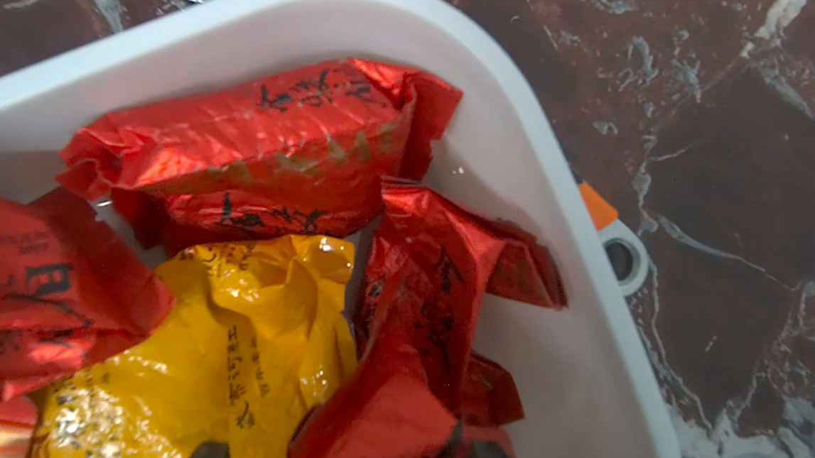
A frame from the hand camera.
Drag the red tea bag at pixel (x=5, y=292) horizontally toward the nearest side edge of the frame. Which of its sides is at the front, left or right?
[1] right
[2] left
2
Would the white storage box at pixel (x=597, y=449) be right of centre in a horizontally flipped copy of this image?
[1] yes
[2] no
2
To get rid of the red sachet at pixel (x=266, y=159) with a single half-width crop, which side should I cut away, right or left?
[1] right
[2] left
2
